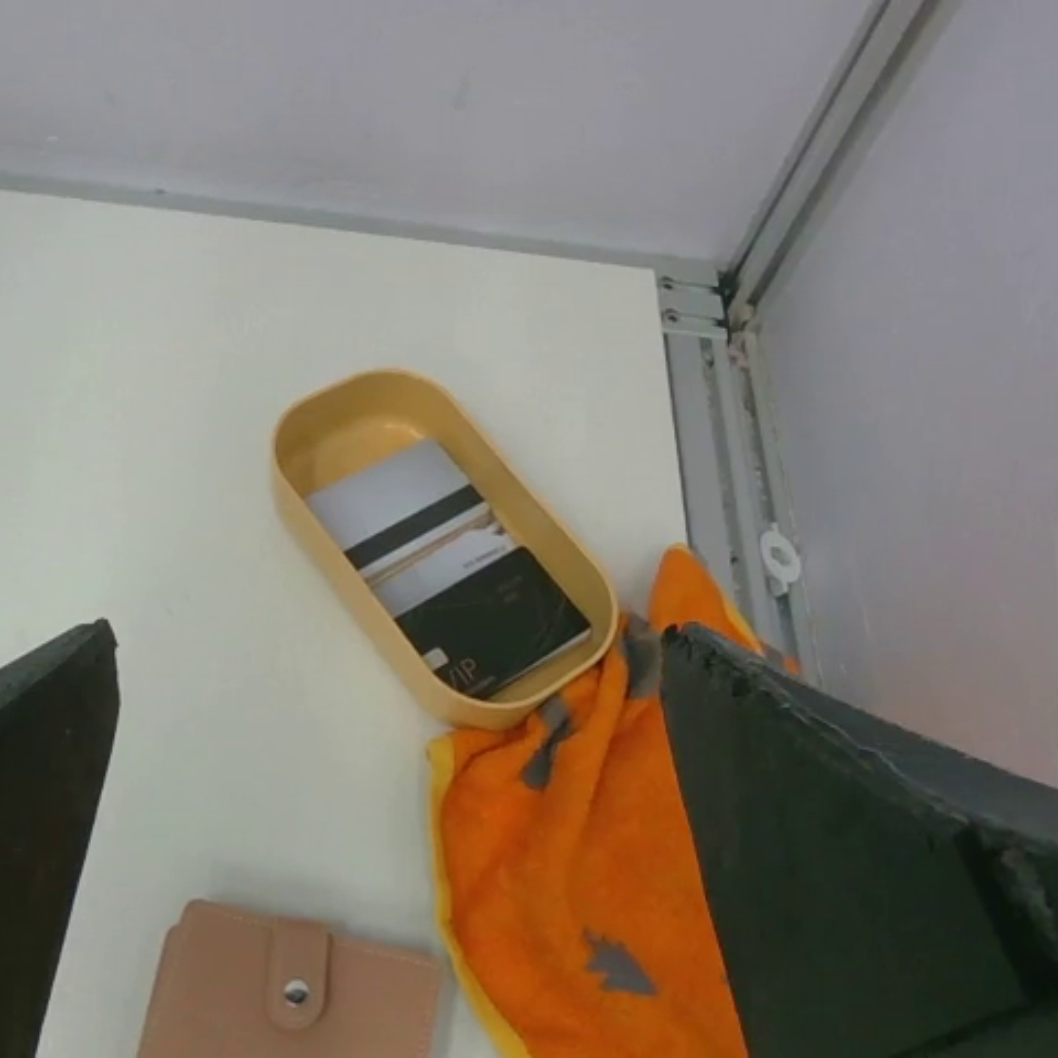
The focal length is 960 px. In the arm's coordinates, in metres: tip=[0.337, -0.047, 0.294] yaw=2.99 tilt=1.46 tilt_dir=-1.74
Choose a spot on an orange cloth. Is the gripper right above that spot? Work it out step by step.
Orange cloth: pixel (571, 884)
Spot straight below the gripper: (320, 938)
Error right in the image ~ 0.098 m
Error up in the image ~ 0.020 m
Image right, in the arm's axes = (cos(yaw), sin(yaw)) = (cos(2.99), sin(2.99)) = (-0.989, 0.151)
Image up, in the arm's axes = (-sin(yaw), cos(yaw)) = (-0.151, -0.989)
Move = error right * image right + error up * image up = 0.098 * (-0.989, 0.151) + 0.020 * (-0.151, -0.989) = (-0.100, -0.005) m
Goal = tip + move = (0.337, -0.047) + (-0.100, -0.005) = (0.237, -0.052) m
Distance to move = sqrt((-0.100)**2 + (-0.005)**2) = 0.100 m
Lined up (within 0.02 m)? 0.100 >= 0.02, so no
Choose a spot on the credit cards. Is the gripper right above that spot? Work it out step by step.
Credit cards: pixel (450, 569)
Spot straight below the gripper: (320, 938)
Error right in the image ~ 0.057 m
Error up in the image ~ 0.174 m
Image right, in the arm's axes = (cos(yaw), sin(yaw)) = (cos(2.99), sin(2.99)) = (-0.989, 0.151)
Image up, in the arm's axes = (-sin(yaw), cos(yaw)) = (-0.151, -0.989)
Move = error right * image right + error up * image up = 0.057 * (-0.989, 0.151) + 0.174 * (-0.151, -0.989) = (-0.083, -0.163) m
Goal = tip + move = (0.337, -0.047) + (-0.083, -0.163) = (0.254, -0.210) m
Distance to move = sqrt((-0.083)**2 + (-0.163)**2) = 0.183 m
Lined up (within 0.02 m)? 0.183 >= 0.02, so no
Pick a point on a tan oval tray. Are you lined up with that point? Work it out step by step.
Tan oval tray: pixel (316, 426)
Spot straight below the gripper: (320, 938)
Error right in the image ~ -0.013 m
Error up in the image ~ 0.250 m
Image right, in the arm's axes = (cos(yaw), sin(yaw)) = (cos(2.99), sin(2.99)) = (-0.989, 0.151)
Image up, in the arm's axes = (-sin(yaw), cos(yaw)) = (-0.151, -0.989)
Move = error right * image right + error up * image up = -0.013 * (-0.989, 0.151) + 0.250 * (-0.151, -0.989) = (-0.025, -0.249) m
Goal = tip + move = (0.337, -0.047) + (-0.025, -0.249) = (0.312, -0.296) m
Distance to move = sqrt((-0.025)**2 + (-0.249)**2) = 0.250 m
Lined up (within 0.02 m)? 0.250 >= 0.02, so no
